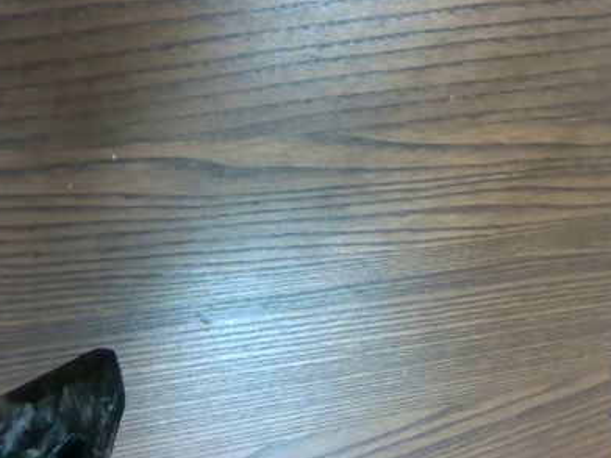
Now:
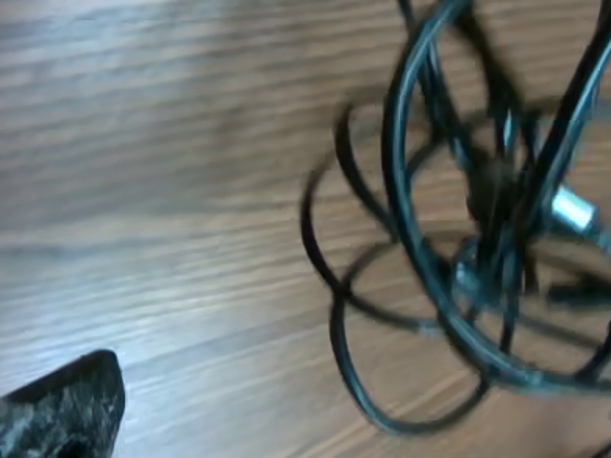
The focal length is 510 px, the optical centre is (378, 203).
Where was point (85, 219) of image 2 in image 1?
[246, 139]
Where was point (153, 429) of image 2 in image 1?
[292, 363]
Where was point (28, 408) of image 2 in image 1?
on the gripper
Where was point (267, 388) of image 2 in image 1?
[407, 344]
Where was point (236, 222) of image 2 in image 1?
[393, 160]
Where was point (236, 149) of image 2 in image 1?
[401, 78]
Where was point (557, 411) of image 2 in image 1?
out of view
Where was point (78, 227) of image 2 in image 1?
[239, 146]
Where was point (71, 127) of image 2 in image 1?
[240, 40]
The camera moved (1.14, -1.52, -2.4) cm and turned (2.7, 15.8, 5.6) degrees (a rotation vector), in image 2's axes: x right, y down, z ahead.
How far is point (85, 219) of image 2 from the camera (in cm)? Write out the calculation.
Match in image 1: (246, 139)
Lens distortion: small
Without the rotation = (246, 139) rotated by (-2.7, -15.8, -5.6) degrees = (76, 179)
Shift in y = 179 − 219 = -40 px
Pixels from centre = 179 − 203 = -24 px
Depth = (focal length × move down − pixels from centre × move ahead) / shift = (510 × (-1.52) − (-24) × (-2.4)) / (-40) = (-775.2 − 57.6) / (-40) = -832.8 / (-40) = 20.8 cm
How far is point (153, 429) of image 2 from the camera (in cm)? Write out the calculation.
Match in image 1: (292, 363)
Lens distortion: small
Without the rotation = (292, 363) rotated by (-2.7, -15.8, -5.6) degrees = (153, 421)
Shift in y = 421 − 429 = -8 px, too small to triangulate
Estimated depth ≈ 24.7 cm
